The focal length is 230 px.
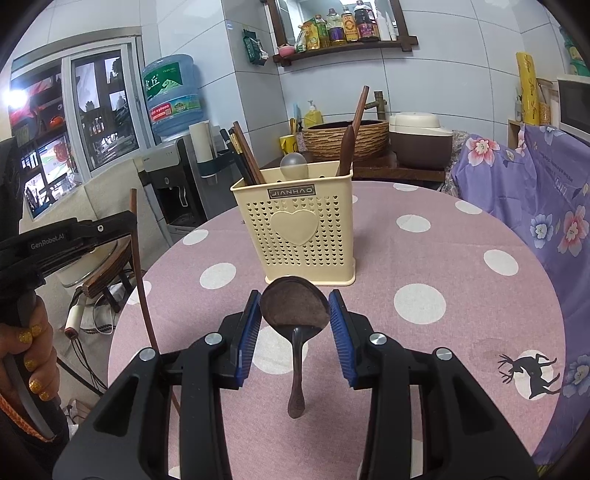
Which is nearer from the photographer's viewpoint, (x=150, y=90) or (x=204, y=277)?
(x=204, y=277)

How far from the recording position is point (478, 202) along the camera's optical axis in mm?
543

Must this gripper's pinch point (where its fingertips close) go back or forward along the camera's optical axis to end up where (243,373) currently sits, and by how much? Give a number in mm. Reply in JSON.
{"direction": "back", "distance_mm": 60}

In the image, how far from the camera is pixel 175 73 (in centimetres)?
67.6

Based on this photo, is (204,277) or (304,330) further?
(204,277)

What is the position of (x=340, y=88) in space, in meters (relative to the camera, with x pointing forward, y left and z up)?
(0.990, -0.236, 0.791)

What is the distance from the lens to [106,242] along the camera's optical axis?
137mm

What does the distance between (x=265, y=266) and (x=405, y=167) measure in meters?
0.627

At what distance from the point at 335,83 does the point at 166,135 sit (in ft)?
2.914

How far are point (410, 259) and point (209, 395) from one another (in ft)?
1.105

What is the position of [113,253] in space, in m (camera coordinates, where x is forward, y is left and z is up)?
(0.549, 0.581, -0.049)

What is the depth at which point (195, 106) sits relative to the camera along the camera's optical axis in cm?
83.1

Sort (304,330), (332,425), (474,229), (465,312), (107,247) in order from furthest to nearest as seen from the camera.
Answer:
(107,247) → (474,229) → (465,312) → (332,425) → (304,330)

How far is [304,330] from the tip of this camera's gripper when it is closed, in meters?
0.024

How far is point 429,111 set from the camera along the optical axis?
0.862 meters

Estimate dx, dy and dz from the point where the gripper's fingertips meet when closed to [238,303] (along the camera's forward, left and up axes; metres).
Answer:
(0.182, 0.083, -0.057)

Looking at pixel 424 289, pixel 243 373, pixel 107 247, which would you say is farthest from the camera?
pixel 107 247

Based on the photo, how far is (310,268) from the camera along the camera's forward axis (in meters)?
0.301

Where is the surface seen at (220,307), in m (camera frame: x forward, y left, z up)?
(0.309, 0.110, -0.101)

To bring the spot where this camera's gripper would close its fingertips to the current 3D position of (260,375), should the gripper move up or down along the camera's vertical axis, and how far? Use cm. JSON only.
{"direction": "down", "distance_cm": 11.0}

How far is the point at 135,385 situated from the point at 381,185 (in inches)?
25.21

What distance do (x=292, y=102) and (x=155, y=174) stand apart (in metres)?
0.836

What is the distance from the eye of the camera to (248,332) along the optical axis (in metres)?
0.087

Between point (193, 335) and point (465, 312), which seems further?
point (193, 335)

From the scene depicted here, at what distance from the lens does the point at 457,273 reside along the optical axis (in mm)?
268

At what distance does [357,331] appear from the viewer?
0.084 m

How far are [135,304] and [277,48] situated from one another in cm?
132.1
